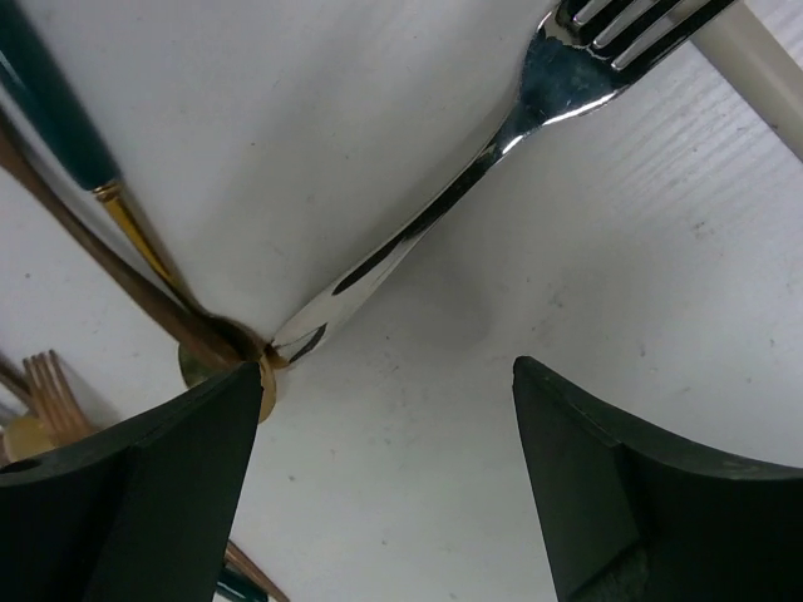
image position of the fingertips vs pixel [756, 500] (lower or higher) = higher
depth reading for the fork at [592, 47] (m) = 0.116
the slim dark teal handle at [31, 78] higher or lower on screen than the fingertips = higher
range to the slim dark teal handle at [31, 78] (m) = 0.135
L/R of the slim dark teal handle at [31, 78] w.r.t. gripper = left
